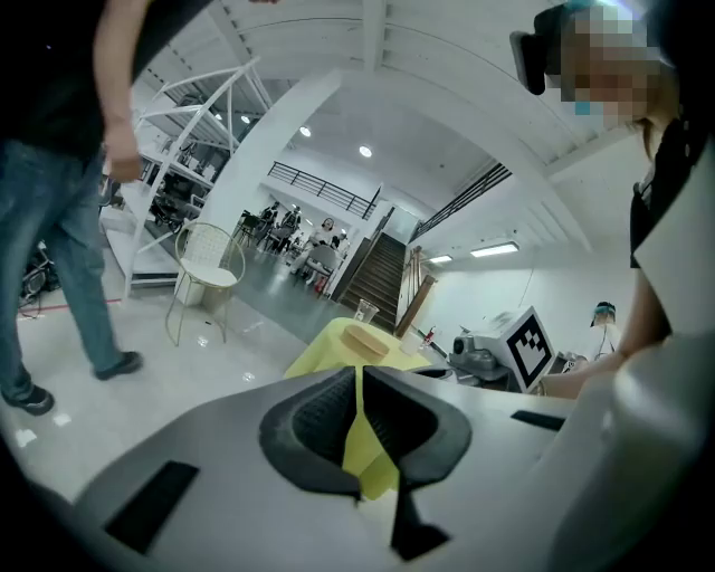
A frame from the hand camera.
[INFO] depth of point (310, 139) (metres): 5.9
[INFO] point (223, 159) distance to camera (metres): 4.4
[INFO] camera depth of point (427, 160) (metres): 4.9
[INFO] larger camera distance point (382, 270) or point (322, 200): point (322, 200)
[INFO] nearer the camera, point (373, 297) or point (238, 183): point (238, 183)
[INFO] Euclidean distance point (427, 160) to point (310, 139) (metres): 5.1
